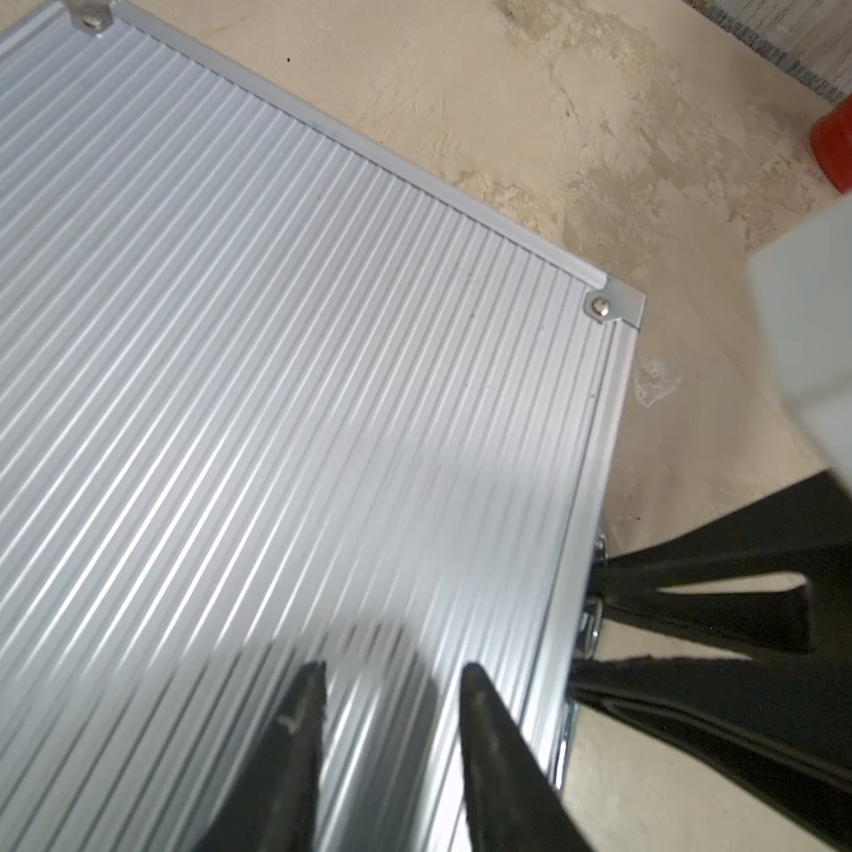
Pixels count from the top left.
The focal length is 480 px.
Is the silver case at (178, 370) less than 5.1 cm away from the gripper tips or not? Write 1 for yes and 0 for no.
0
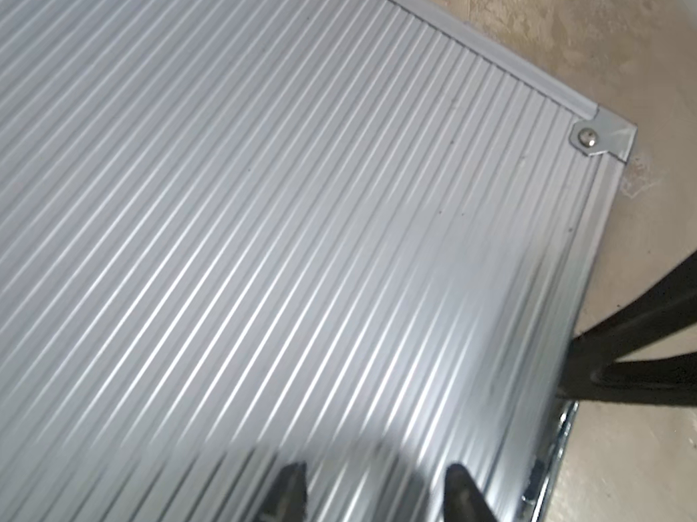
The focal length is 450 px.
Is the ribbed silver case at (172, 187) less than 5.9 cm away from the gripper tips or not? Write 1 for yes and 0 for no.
0
